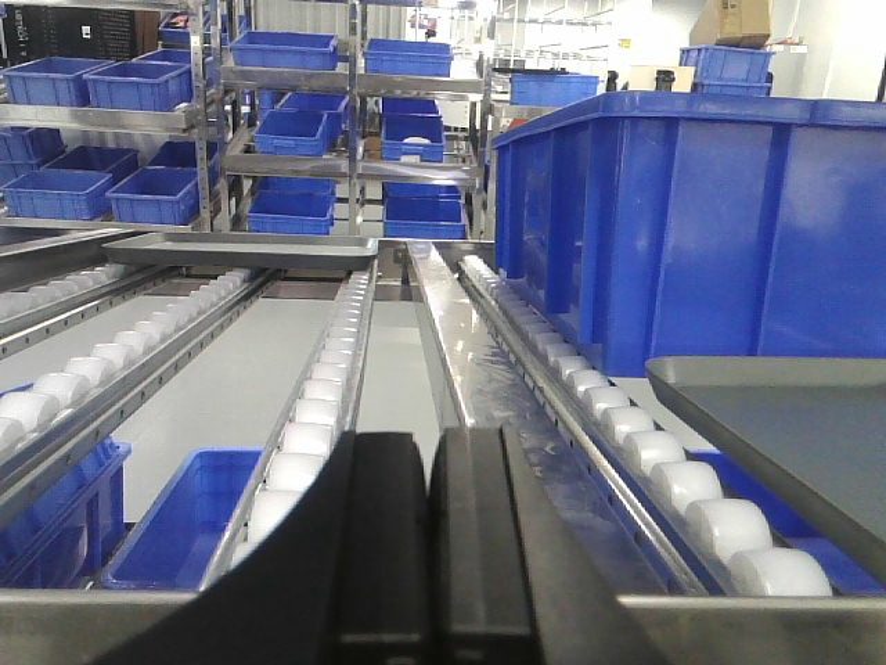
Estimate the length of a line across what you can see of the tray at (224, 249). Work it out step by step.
True size ≈ 34.2 cm
Edge pixels: (104, 246), (375, 253)
Size in pixels = √((375 - 104)² + (253 - 246)²) = 271 px
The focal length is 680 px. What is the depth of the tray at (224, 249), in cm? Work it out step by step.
Distance from the camera = focal length · true size / size in pixels = 680 · 34.2 / 271 = 85.8 cm
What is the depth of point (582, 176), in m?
0.472
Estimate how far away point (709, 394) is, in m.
0.387
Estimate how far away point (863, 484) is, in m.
0.277
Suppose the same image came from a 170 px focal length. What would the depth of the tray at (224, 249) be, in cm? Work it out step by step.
Distance from the camera = focal length · true size / size in pixels = 170 · 34.2 / 271 = 21.5 cm
